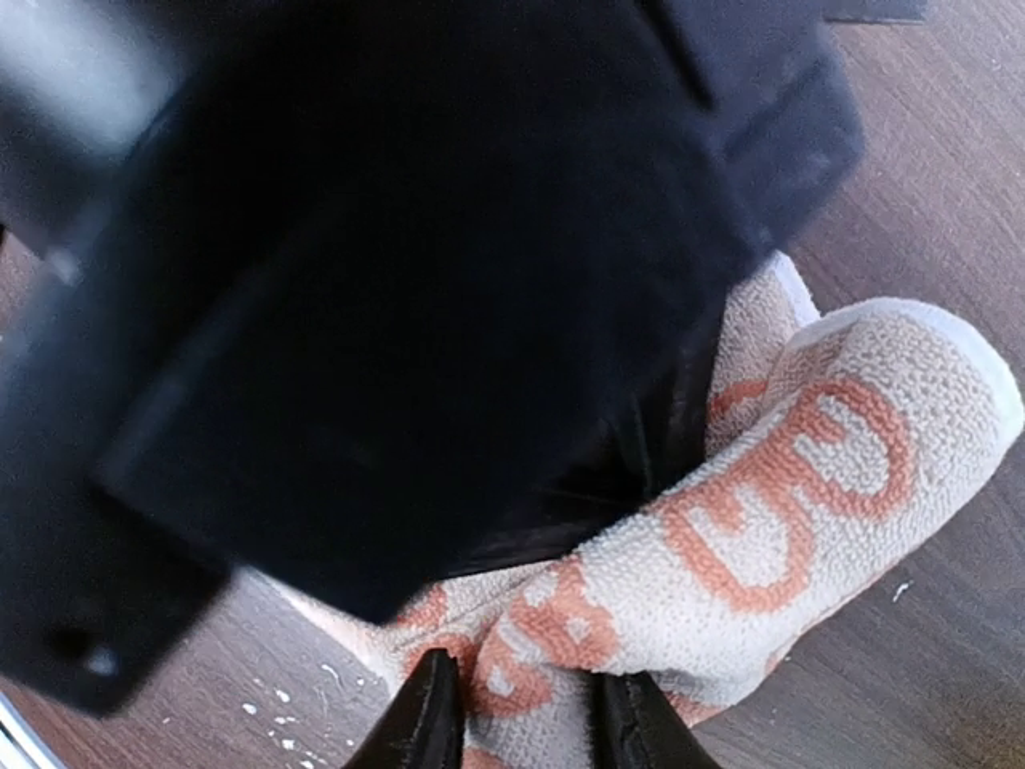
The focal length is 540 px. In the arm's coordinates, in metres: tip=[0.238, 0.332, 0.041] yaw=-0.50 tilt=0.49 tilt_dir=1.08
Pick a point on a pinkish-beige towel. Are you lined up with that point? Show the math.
Pinkish-beige towel: at (867, 417)
Going straight down, the gripper lands at: (529, 672)
Gap right in the image ≈ 0.051 m
Gap up in the image ≈ 0.047 m
Image right, in the arm's axes = (cos(yaw), sin(yaw)) = (cos(-0.50), sin(-0.50)) = (0.878, -0.479)
Image up, in the arm's axes = (-sin(yaw), cos(yaw)) = (0.479, 0.878)
Move = gap right × image right + gap up × image up = 0.051 × (0.878, -0.479) + 0.047 × (0.479, 0.878) = (0.067, 0.017) m
Goal = tip + move = (0.238, 0.332) + (0.067, 0.017) = (0.305, 0.349) m
Distance to move = √(0.067² + 0.017²) = 0.069 m
Lined up (within 0.02 m)? 0.069 ≥ 0.02, so no
